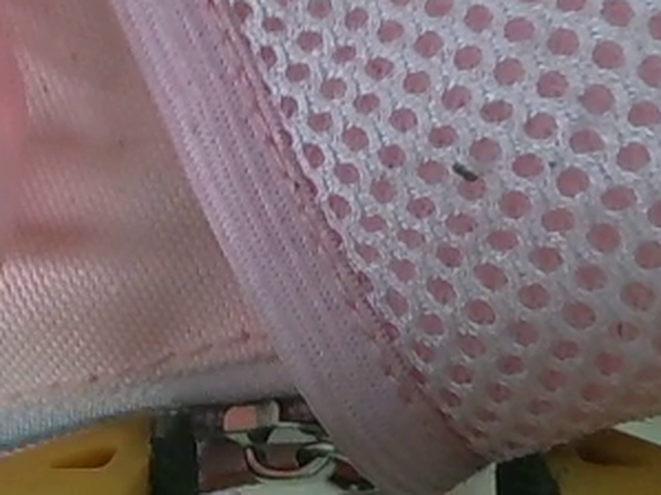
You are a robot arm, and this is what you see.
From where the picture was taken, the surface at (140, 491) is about 78 mm away.
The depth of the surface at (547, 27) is 66 mm.
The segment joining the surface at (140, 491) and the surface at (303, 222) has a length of 27 mm.
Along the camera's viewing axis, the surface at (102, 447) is 84 mm out.
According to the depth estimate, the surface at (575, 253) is 70 mm from the camera.
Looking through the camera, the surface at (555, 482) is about 78 mm away.
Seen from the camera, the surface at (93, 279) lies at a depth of 94 mm.
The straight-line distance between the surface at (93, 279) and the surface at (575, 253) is 51 mm.
